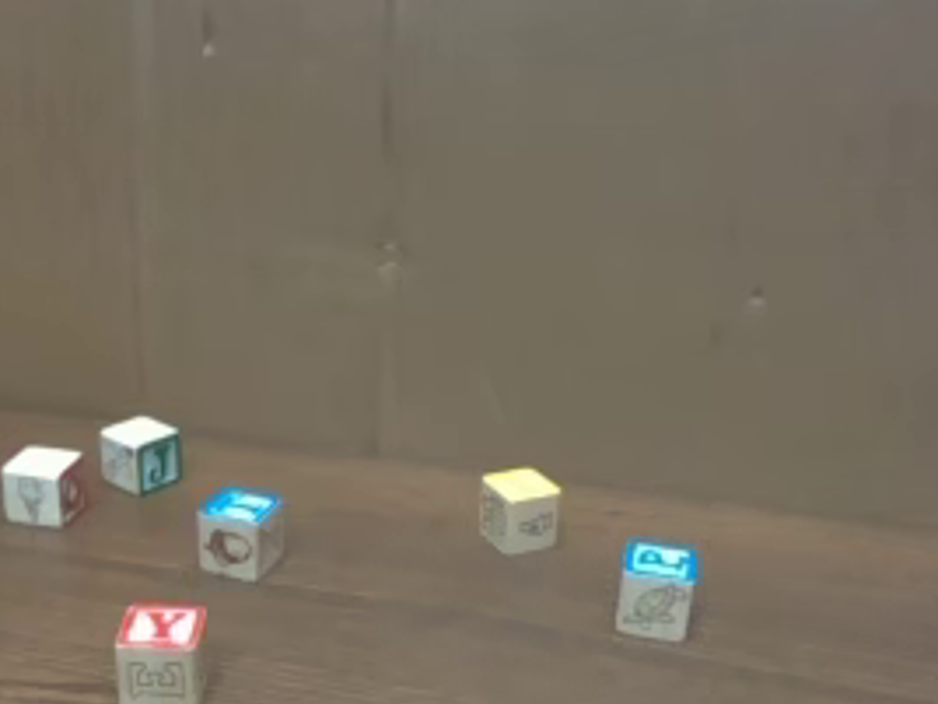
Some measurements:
[request] Is the left half of the image free of the pale cube seen at column 239, row 523?
[reply] no
[request] Viewed in portrait after a clockwise quarter-turn, does the pale cube seen at column 239, row 523 lie toward the top or bottom?
[reply] top
